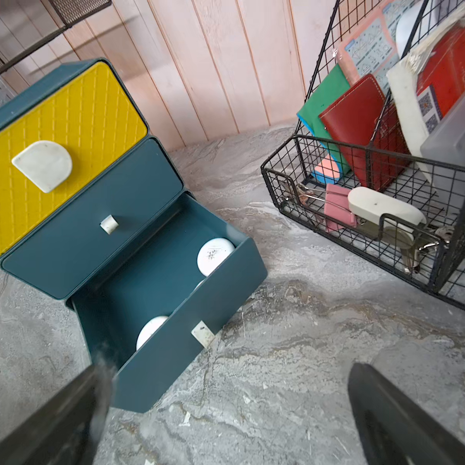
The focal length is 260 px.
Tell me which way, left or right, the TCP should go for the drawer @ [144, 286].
left
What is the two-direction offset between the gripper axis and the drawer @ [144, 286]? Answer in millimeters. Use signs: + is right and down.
[-124, 140]
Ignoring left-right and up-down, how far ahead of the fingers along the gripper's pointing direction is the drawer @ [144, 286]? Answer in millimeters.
227
